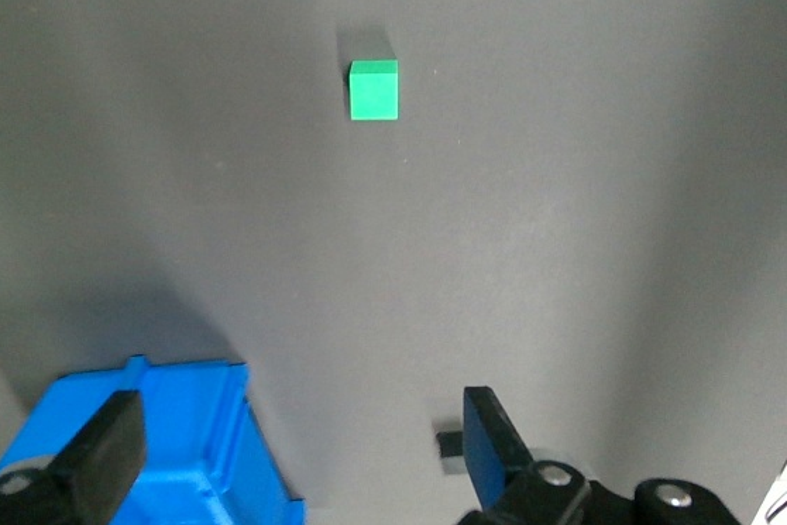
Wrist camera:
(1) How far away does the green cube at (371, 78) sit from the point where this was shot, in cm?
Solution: 39.6 centimetres
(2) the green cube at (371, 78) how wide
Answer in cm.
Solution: 3.5 centimetres
